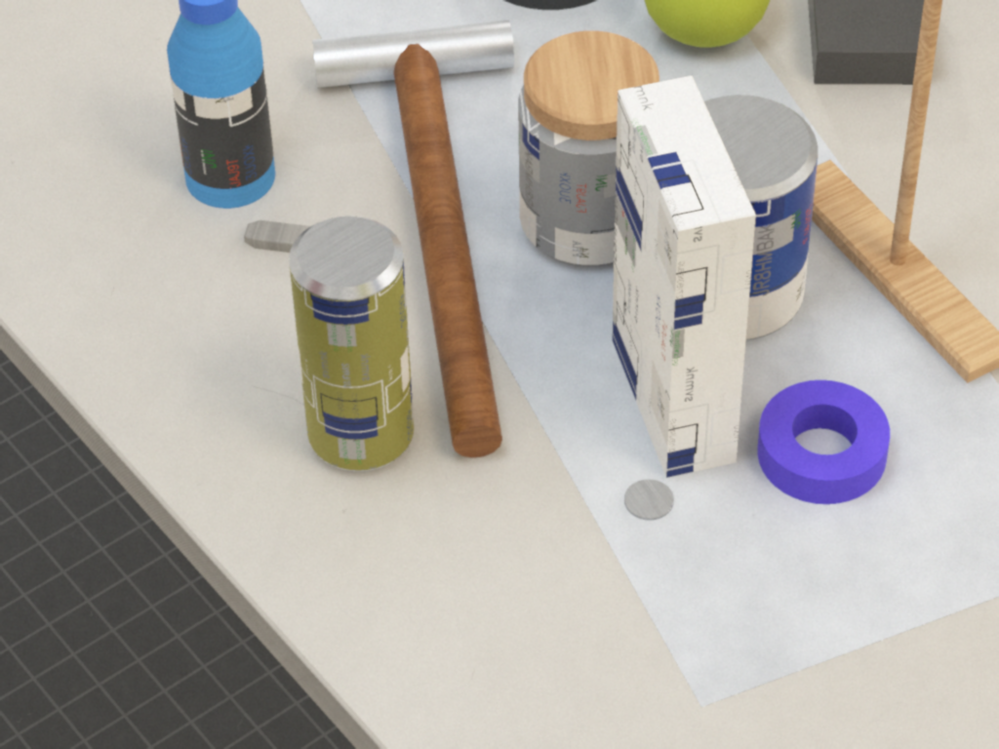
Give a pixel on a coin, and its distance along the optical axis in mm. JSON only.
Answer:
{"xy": [649, 499], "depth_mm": 1341}

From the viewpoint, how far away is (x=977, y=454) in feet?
4.457

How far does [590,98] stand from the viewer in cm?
137.3

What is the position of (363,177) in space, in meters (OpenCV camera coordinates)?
(-0.074, -0.107, 1.491)

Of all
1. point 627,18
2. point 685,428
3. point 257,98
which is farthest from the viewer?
point 627,18

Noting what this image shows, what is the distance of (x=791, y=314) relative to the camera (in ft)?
4.624

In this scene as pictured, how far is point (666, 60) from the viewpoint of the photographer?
5.074 ft

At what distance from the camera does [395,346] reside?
4.260 ft

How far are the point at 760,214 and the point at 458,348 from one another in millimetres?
166

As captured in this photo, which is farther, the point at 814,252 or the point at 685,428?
the point at 814,252

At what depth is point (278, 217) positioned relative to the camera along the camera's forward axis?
1.472 m

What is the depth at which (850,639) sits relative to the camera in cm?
128.8

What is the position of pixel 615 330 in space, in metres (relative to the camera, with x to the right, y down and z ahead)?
(0.059, -0.023, 1.397)

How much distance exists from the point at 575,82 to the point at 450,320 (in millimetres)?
135

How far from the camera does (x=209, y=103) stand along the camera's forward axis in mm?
1418

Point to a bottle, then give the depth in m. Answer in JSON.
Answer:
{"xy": [220, 103], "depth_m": 1.419}

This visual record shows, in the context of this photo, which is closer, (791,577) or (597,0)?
(791,577)

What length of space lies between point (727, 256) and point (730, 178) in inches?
1.36

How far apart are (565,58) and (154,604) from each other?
118.8cm
